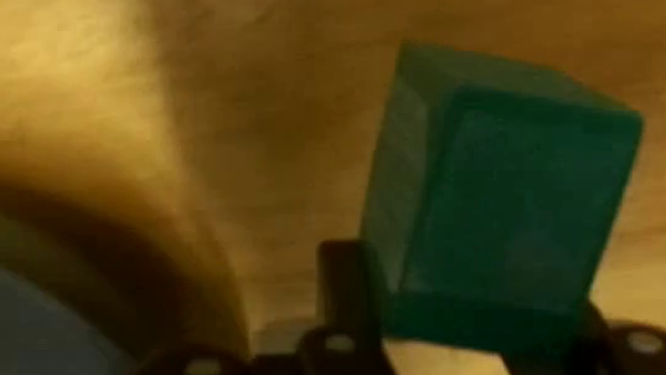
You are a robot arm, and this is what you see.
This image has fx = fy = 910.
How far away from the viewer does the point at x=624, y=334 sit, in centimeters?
13.1 cm or so.
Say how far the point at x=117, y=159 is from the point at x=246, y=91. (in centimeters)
That's roughly 3.7 cm.
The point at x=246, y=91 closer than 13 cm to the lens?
no
